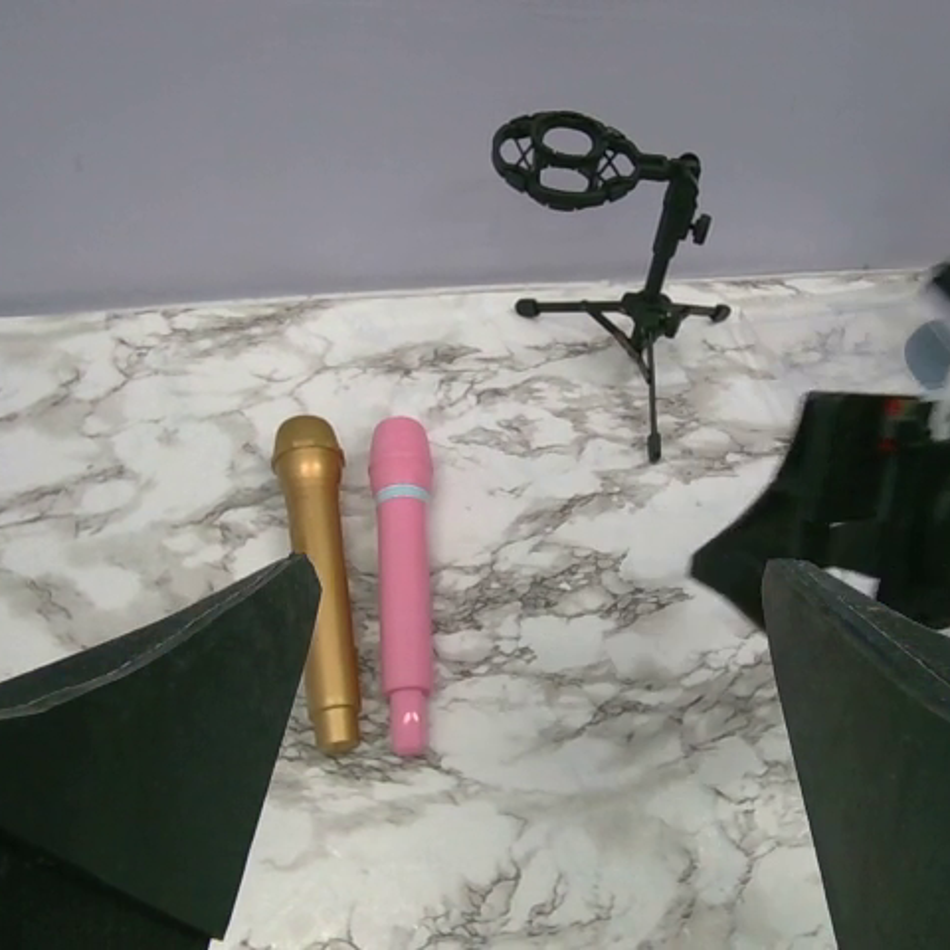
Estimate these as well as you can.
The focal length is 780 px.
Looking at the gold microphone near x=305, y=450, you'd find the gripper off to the right in this shot.
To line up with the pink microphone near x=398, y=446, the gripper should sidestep left.
